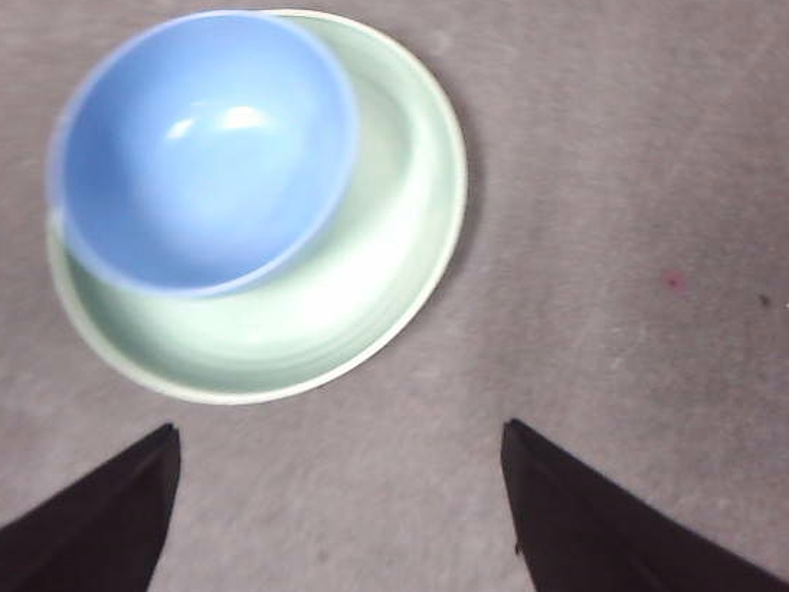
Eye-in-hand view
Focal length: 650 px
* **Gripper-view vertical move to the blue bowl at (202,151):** Up
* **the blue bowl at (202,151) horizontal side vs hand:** Left
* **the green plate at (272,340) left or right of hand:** Left
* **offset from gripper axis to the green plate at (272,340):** Left: 3.3 centimetres, down: 6.4 centimetres
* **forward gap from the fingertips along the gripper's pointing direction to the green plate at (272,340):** 17.6 centimetres
